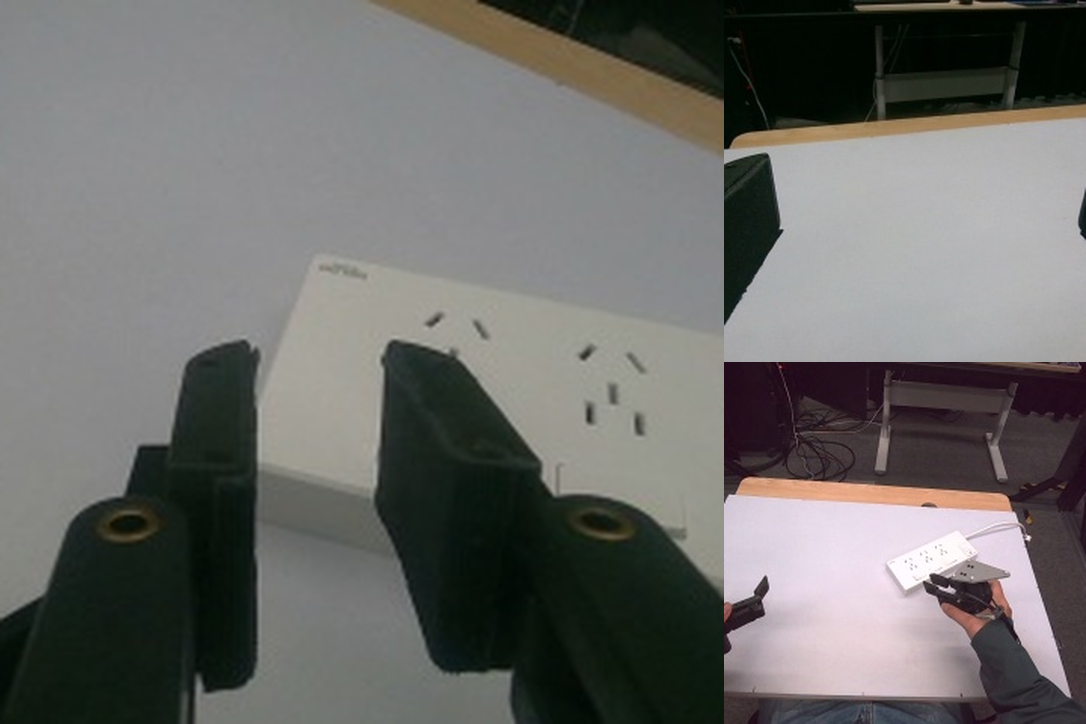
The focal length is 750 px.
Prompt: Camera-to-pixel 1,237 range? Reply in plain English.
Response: The camera is separated from pixel 1,237 by 26.0 centimetres.

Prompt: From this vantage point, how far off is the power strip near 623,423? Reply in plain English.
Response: In camera coordinates, the power strip near 623,423 has a depth of 21.0 centimetres.

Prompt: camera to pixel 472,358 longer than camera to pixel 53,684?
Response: Yes.

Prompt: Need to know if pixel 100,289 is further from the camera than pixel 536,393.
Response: Yes.

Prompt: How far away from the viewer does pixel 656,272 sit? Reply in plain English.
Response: Pixel 656,272 sits 30.3 centimetres from the camera.

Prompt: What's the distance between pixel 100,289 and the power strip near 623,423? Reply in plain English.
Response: Measured point to point, pixel 100,289 and the power strip near 623,423 are 16.8 centimetres apart.

